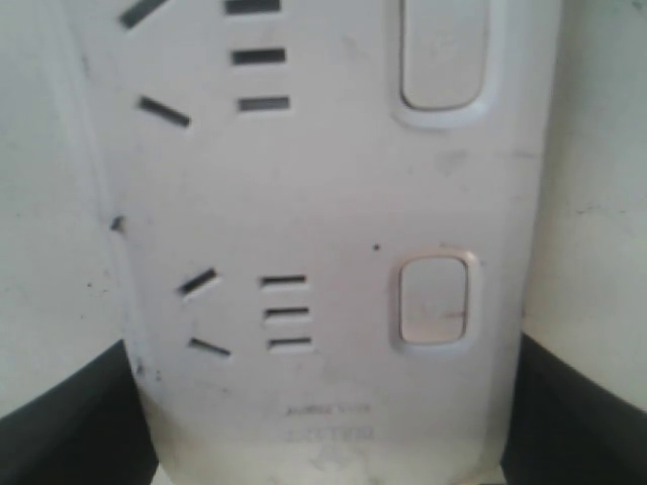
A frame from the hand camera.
Determine whether the point at [229, 321] is positioned farther from the camera than the point at [39, 364]. Write 1 for yes and 0 for no. Answer: 0
In this picture, how far from the camera is the point at [625, 283]? A rough figure will do. Answer: 4 inches
Need depth of the point at [29, 28] from the camera. A rough figure will do. Answer: 4 inches
More than 2 inches between the camera and the point at [488, 463]? Write 1 for yes and 0 for no. Answer: 1
